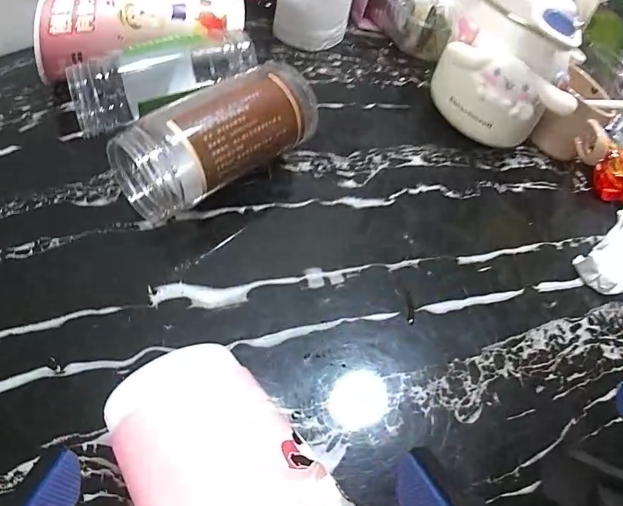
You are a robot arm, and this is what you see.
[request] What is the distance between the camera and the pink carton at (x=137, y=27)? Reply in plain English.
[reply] Maybe 27.4 centimetres.
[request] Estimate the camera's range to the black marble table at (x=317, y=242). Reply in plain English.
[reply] About 25.3 centimetres.
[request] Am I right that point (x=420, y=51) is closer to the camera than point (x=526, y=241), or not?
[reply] nope
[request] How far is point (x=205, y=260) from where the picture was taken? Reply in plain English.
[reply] Depth: 23.2 centimetres.
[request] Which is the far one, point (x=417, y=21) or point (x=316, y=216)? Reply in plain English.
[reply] That's point (x=417, y=21).
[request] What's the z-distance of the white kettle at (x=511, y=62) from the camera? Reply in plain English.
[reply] I'd estimate 25.7 centimetres.
